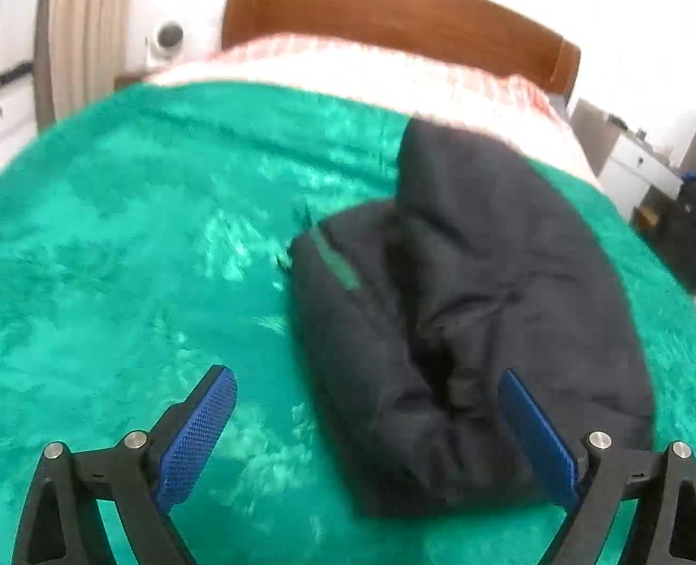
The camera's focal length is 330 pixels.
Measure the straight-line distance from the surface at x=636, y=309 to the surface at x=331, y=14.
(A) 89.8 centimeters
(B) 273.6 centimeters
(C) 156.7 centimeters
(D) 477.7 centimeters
(C) 156.7 centimeters
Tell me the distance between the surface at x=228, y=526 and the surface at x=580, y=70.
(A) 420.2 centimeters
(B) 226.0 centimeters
(B) 226.0 centimeters
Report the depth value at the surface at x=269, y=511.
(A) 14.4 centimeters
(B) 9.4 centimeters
(A) 14.4 centimeters
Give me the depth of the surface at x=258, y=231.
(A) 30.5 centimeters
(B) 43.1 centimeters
(A) 30.5 centimeters
